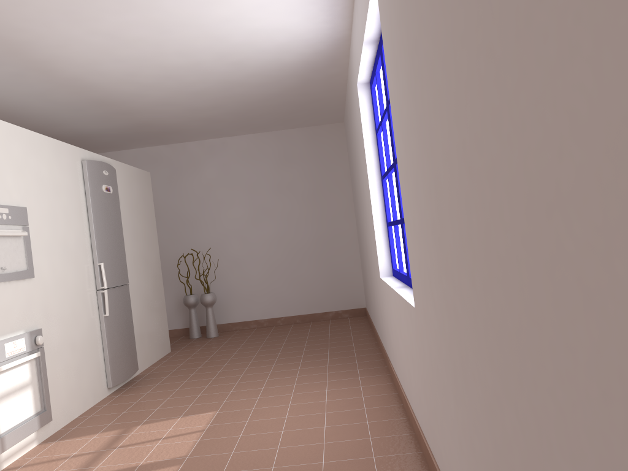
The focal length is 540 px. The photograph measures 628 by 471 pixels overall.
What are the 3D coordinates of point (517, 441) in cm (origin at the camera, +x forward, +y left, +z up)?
(104, -39, -39)

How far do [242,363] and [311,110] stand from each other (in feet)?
9.56

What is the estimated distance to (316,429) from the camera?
3.00 meters

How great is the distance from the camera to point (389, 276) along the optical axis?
13.0 feet

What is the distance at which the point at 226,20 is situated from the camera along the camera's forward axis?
3.47 metres

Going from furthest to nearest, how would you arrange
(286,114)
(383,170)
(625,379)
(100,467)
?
1. (286,114)
2. (383,170)
3. (100,467)
4. (625,379)

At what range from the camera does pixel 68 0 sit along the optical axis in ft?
9.73

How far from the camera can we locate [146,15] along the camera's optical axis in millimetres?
3255

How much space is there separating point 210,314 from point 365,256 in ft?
7.29

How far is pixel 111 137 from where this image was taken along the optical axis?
6283 mm

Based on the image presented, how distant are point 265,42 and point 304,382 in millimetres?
2500

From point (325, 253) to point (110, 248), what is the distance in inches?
121

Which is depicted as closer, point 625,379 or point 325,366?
point 625,379

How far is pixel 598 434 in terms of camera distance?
26.9 inches

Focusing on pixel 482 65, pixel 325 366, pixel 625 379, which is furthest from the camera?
pixel 325 366

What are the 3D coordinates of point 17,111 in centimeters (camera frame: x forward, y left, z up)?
(488, 266, 111)

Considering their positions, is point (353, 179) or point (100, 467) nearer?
point (100, 467)

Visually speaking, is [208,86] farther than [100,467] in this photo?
Yes

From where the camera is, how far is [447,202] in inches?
55.3

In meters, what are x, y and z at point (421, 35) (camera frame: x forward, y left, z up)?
(1.48, -0.29, 0.55)

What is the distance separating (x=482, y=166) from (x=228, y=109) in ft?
16.2

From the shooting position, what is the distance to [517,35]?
31.2 inches

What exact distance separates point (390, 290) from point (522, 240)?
2.45 m
